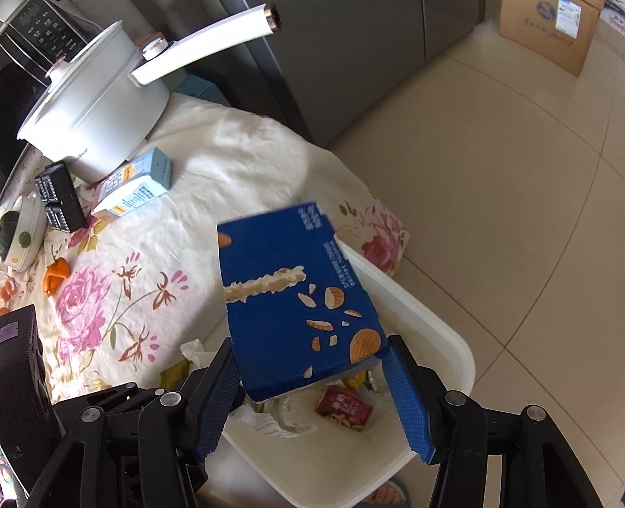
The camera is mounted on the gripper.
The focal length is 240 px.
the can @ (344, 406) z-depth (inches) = 15.5
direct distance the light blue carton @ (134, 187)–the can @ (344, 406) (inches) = 16.7
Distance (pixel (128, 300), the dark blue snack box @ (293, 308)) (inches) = 9.6
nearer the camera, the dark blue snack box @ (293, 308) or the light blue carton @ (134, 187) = dark blue snack box
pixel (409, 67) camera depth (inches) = 20.3
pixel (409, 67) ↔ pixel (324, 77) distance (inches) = 11.4
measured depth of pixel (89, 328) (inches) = 9.9
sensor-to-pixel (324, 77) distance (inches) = 15.7
